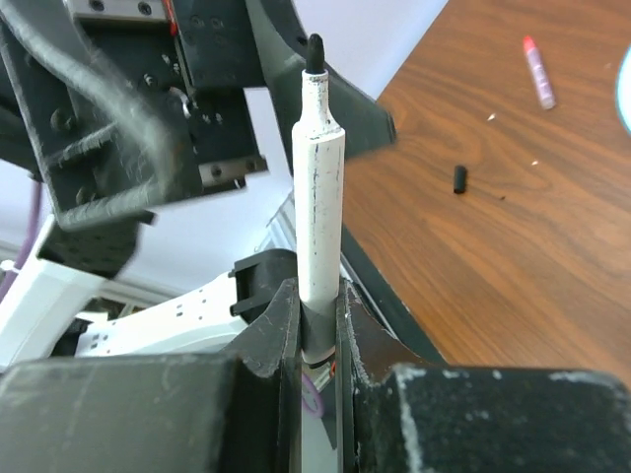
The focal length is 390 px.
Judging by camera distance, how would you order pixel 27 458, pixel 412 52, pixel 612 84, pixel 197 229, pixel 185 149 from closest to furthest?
pixel 27 458 → pixel 185 149 → pixel 612 84 → pixel 412 52 → pixel 197 229

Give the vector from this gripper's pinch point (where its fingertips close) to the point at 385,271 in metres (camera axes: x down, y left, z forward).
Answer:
(0.017, -0.076, 0.317)

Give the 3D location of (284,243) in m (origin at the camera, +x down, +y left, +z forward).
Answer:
(0.002, 0.066, 0.657)

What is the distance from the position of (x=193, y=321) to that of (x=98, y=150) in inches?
11.03

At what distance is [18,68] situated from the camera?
0.445ft

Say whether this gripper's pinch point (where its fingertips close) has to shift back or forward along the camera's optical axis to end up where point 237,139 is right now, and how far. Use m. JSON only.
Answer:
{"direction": "forward", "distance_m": 0.049}

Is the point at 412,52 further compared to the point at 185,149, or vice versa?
the point at 412,52

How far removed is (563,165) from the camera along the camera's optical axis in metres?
0.348

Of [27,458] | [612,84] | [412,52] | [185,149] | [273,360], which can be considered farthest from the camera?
[412,52]

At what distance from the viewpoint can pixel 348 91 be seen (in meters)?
0.154

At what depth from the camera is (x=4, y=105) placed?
0.200 metres

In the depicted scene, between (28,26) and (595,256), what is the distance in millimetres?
365

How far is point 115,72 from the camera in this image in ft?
0.378

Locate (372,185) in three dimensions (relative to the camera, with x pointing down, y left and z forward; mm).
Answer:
(-80, -68, 545)

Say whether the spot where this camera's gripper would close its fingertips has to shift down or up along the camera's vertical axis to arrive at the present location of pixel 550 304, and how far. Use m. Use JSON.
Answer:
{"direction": "down", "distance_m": 0.032}

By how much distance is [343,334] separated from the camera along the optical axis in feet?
0.305

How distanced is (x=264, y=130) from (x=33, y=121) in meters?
0.501

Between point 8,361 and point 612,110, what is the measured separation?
1.924ft

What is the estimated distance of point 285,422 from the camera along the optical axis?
7.5cm

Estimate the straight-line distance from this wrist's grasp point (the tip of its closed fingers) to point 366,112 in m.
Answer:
0.070

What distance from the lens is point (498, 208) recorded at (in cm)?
38.2

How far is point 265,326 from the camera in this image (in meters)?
0.097

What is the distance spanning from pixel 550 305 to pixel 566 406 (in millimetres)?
330

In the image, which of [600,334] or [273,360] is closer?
[273,360]

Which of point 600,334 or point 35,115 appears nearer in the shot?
point 35,115

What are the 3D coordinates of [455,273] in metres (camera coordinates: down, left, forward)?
(0.031, -0.134, 0.393)

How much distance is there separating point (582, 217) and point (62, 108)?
0.361 metres
